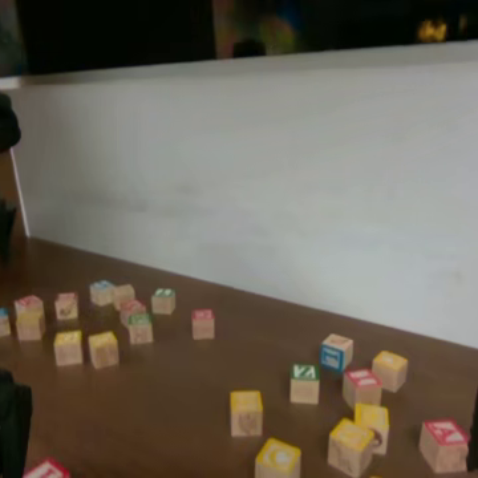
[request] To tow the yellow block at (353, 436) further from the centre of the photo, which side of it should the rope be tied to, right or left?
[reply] right
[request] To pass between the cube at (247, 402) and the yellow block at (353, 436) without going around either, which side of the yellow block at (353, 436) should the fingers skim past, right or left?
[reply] left
